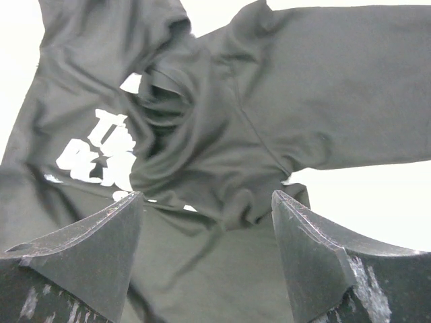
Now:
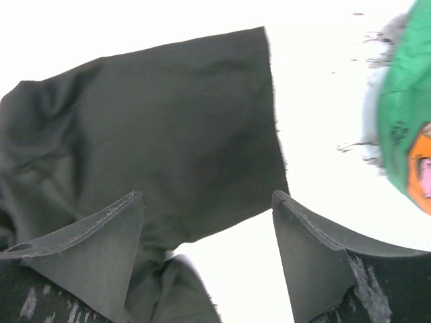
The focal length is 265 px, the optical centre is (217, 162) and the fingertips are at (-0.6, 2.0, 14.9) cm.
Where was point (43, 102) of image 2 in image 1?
[262, 21]
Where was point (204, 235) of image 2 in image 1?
[338, 165]
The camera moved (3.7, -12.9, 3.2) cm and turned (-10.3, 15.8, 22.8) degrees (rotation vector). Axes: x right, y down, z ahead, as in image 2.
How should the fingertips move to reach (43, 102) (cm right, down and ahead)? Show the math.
In image 1: (262, 21)
Lens distortion: small
Corrected for the turn = (262, 21) rotated by (10.3, -15.8, -22.8) degrees = (114, -43)
Shift in y = -43 - 102 = -145 px
Pixels from centre = -43 - 162 = -205 px
Depth = (focal length * move down - pixels from centre * move ahead) / shift = (265 * (-12.9) - (-205) * 3.2) / (-145) = (-3418.5 - (-656)) / (-145) = -2762.5 / (-145) = 19.1 cm
Right of the camera ~ -12.7 cm
Down from the camera ~ -4.4 cm
Offset = (right, down, depth) - fingertips = (-12.7, -4.4, 19.1) - (-0.6, 2.0, 14.9) = (-12.1, -6.4, 4.2) cm
Between the fingers? no
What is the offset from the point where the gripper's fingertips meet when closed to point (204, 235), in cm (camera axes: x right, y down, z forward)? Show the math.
In image 1: (338, 165)
Lens distortion: small
Corrected for the turn = (338, 165) rotated by (10.3, -15.8, -22.8) degrees = (245, 88)
Shift in y = 88 - 235 = -147 px
Pixels from centre = 88 - 162 = -74 px
Depth = (focal length * move down - pixels from centre * move ahead) / shift = (265 * (-12.9) - (-74) * 3.2) / (-147) = (-3418.5 - (-236.8)) / (-147) = -3181.7 / (-147) = 21.6 cm
Right of the camera = (x - centre x) * depth / focal length = (204 - 217) * 21.6 / 265 = -1.1 cm
Down from the camera = (y - centre y) * depth / focal length = (235 - 162) * 21.6 / 265 = 6.0 cm
Offset = (right, down, depth) - fingertips = (-1.1, 6.0, 21.6) - (-0.6, 2.0, 14.9) = (-0.5, 4.0, 6.7) cm
Between the fingers? no
